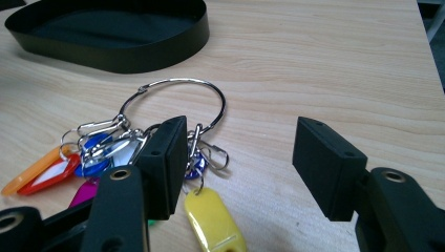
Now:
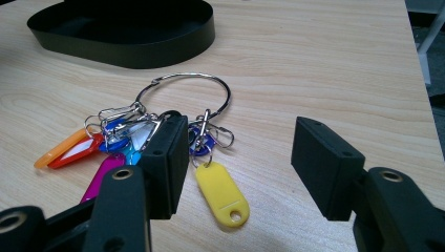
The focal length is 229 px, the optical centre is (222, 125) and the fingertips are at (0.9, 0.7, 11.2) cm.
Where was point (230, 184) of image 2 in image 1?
[224, 215]
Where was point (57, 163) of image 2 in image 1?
[28, 189]
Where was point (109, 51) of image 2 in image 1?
[93, 55]
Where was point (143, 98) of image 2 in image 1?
[129, 108]
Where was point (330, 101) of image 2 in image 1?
[336, 110]
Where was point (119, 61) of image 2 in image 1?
[105, 65]
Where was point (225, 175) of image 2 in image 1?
[218, 204]
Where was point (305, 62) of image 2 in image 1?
[308, 64]
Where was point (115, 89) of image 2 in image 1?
[100, 98]
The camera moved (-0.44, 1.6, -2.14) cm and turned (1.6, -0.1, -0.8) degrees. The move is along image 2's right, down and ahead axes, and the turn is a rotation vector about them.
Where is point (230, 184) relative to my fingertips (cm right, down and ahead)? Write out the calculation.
Same point in image 1: (224, 215)
Lens distortion: small
Without the rotation = (224, 215) rotated by (-1.6, 0.1, 0.8) degrees = (223, 222)
Disparity in y = 222 − 184 = 38 px
Pixels from centre = 222 − 125 = 97 px
Depth = (focal length × move down − pixels from centre × move ahead) / disparity = (229 × 1.6 − 97 × (-2.14)) / 38 = (366.4 − (-207.58)) / 38 = 573.98 / 38 = 15.1 cm
Right of the camera = (x − centre x) × depth / focal length = (230 − 222) × 15.1 / 229 = 0.5 cm
Down from the camera = (y − centre y) × depth / focal length = (184 − 125) × 15.1 / 229 = 3.9 cm
From the fingertips = (right, down, depth) − fingertips = (0.5, 3.9, 15.1) − (0.9, 0.7, 11.2) = (-0.4, 3.2, 3.9) cm
If I closed now, would that point be between the fingertips? no
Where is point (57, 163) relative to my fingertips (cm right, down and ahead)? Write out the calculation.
Same point in image 1: (28, 189)
Lens distortion: small
Without the rotation = (28, 189) rotated by (-1.6, 0.1, 0.8) degrees = (26, 193)
Disparity in x = 26 − 57 = -31 px
Pixels from centre = 26 − 222 = -196 px
Depth = (focal length × move right − pixels from centre × move ahead) / disparity = (229 × (-0.44) − (-196) × (-2.14)) / (-31) = (-100.76 − 419.44) / (-31) = -520.2 / (-31) = 16.8 cm
Right of the camera = (x − centre x) × depth / focal length = (57 − 222) × 16.8 / 229 = -12.1 cm
Down from the camera = (y − centre y) × depth / focal length = (163 − 125) × 16.8 / 229 = 2.8 cm
From the fingertips = (right, down, depth) − fingertips = (-12.1, 2.8, 16.8) − (0.9, 0.7, 11.2) = (-13.0, 2.1, 5.6) cm
If I closed now, would that point be between the fingertips? no
